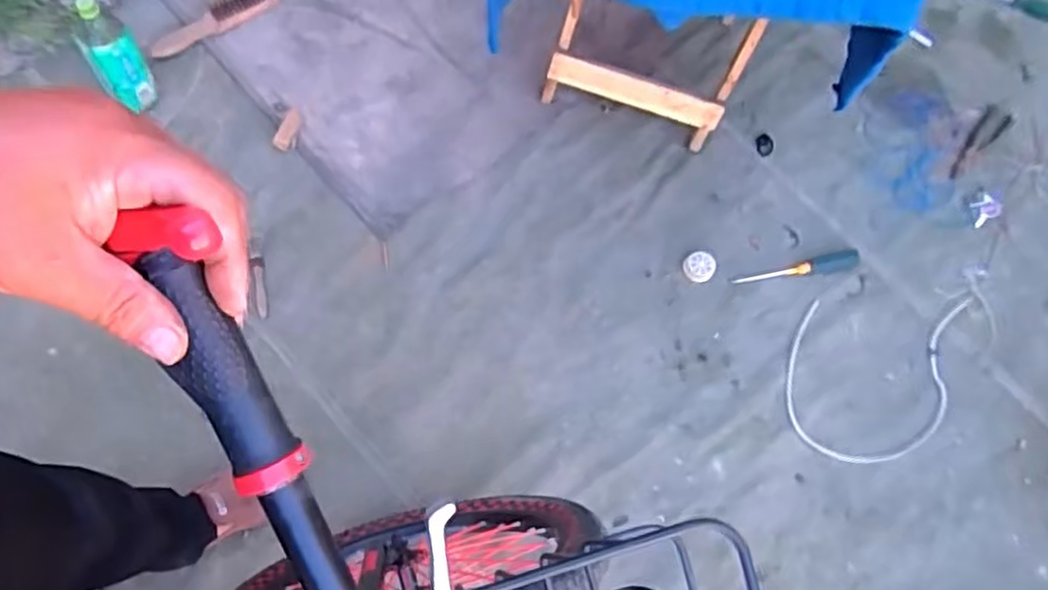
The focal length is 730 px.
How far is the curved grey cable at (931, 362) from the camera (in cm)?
121.1
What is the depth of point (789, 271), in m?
1.221
